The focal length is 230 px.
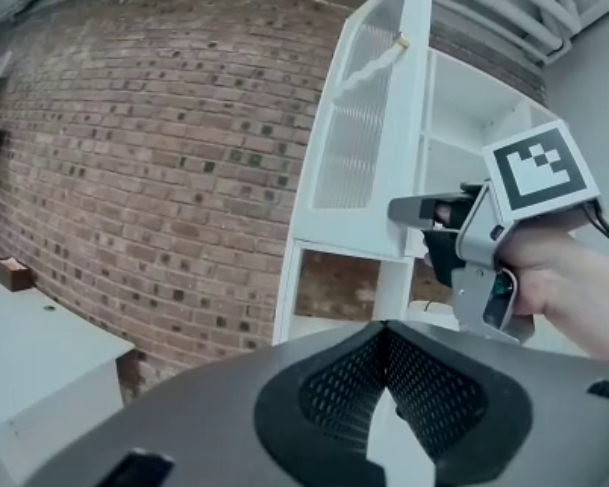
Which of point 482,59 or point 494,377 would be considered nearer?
point 494,377

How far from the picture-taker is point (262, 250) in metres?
0.829

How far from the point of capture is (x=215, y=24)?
810mm

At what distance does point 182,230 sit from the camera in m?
0.838

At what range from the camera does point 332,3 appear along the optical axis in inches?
30.88

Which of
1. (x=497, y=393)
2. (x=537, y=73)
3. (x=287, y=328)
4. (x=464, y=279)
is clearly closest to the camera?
(x=497, y=393)

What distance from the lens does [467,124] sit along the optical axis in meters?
0.700

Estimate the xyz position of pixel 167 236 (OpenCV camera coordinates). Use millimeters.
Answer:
(-507, -15, 841)

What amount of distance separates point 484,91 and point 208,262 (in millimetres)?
1180

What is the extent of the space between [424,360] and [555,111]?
1770 mm

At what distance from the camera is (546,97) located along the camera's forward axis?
2.400ft

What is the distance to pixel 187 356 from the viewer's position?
2.809 ft

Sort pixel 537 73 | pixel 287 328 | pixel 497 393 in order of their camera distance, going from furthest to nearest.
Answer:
1. pixel 537 73
2. pixel 287 328
3. pixel 497 393

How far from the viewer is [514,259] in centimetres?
11.1

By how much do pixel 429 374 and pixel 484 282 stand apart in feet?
0.326

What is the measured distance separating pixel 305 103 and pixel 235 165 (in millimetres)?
354

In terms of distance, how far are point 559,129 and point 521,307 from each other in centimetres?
13.1

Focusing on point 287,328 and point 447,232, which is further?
point 287,328

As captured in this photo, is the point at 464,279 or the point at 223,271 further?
the point at 223,271

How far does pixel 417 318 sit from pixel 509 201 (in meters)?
0.531

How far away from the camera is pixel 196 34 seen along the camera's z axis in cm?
81.5

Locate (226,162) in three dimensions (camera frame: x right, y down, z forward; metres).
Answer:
(-0.294, -0.285, 0.824)

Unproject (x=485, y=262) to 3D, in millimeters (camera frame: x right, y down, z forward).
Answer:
(117, 16, 119)
